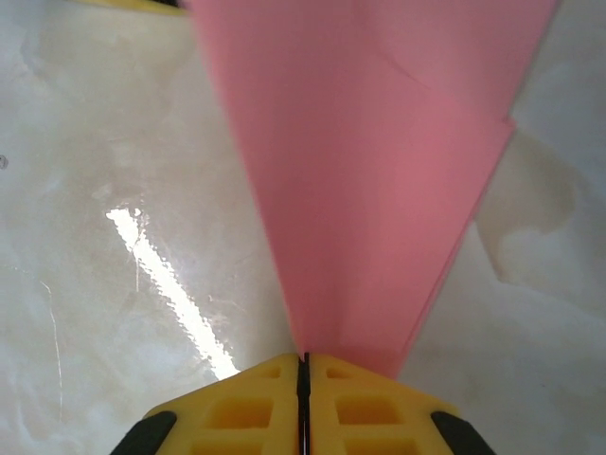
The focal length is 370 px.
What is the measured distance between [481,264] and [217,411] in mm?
68

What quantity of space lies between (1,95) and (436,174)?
11.6cm

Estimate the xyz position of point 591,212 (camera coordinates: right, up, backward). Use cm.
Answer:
(6.7, 0.4, -8.6)

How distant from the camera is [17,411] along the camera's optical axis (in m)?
0.105

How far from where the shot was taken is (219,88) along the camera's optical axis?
0.093 m

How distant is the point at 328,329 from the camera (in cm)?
9.3

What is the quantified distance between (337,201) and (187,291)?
1.79 inches

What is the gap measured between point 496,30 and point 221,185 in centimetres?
7.4

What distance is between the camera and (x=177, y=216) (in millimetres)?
97

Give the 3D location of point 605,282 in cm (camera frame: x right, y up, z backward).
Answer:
(7.1, -1.2, -8.7)

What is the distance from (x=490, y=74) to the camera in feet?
0.278

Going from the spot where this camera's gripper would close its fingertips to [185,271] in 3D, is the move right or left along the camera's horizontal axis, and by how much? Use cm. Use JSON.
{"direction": "left", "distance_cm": 3.2}

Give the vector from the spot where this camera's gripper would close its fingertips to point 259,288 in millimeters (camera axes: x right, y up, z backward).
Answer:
(-12, 21, -2)

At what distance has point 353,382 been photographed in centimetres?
7.4

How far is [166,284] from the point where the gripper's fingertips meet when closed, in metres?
0.043

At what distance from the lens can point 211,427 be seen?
0.208 ft

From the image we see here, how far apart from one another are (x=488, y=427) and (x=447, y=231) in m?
0.051

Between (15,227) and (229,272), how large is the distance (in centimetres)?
6.2

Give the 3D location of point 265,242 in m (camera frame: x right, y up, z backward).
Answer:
(-0.010, -0.003, -0.095)

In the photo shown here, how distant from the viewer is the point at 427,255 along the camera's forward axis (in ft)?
0.291

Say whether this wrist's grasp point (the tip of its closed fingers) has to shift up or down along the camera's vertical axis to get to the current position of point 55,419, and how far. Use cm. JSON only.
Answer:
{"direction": "down", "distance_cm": 1.8}

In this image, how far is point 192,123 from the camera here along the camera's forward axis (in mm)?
95
